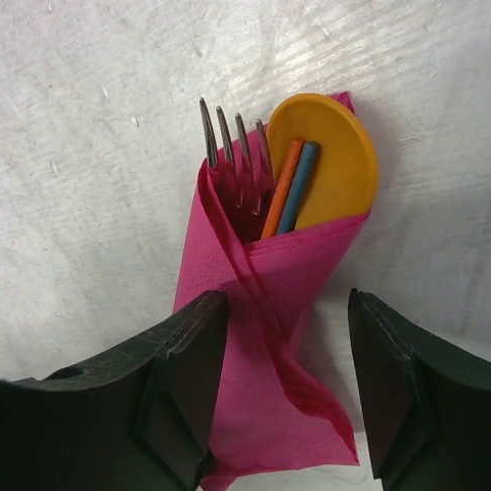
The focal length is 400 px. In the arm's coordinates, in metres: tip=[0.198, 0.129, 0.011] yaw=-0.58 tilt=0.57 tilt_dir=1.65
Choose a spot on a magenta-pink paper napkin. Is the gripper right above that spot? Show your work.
Magenta-pink paper napkin: pixel (277, 421)
Spot straight below the gripper: (280, 294)
Error right in the picture ≈ 0.003 m
Error up in the picture ≈ -0.052 m
Picture right, in the arm's axes = (cos(yaw), sin(yaw)) = (cos(-0.58), sin(-0.58)) = (0.836, -0.548)
Picture up, in the arm's axes = (-sin(yaw), cos(yaw)) = (0.548, 0.836)
Move = error right × picture right + error up × picture up = 0.003 × (0.836, -0.548) + (-0.052) × (0.548, 0.836) = (-0.026, -0.045) m
New position = tip + move = (0.198, 0.129) + (-0.026, -0.045) = (0.172, 0.084) m
Length of the move = √((-0.026)² + (-0.045)²) = 0.052 m
Lined up (within 0.02 m)? 0.052 ≥ 0.02, so no
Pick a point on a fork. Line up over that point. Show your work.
Fork: pixel (243, 183)
Spot straight below the gripper: (280, 294)
Error right in the picture ≈ -0.013 m
Error up in the picture ≈ 0.042 m
Picture right, in the arm's axes = (cos(yaw), sin(yaw)) = (cos(-0.58), sin(-0.58)) = (0.836, -0.548)
Picture up, in the arm's axes = (-sin(yaw), cos(yaw)) = (0.548, 0.836)
Move = error right × picture right + error up × picture up = -0.013 × (0.836, -0.548) + 0.042 × (0.548, 0.836) = (0.012, 0.042) m
New position = tip + move = (0.198, 0.129) + (0.012, 0.042) = (0.210, 0.171) m
Length of the move = √(0.012² + 0.042²) = 0.044 m
Lined up already (within 0.02 m)? 0.044 ≥ 0.02, so no
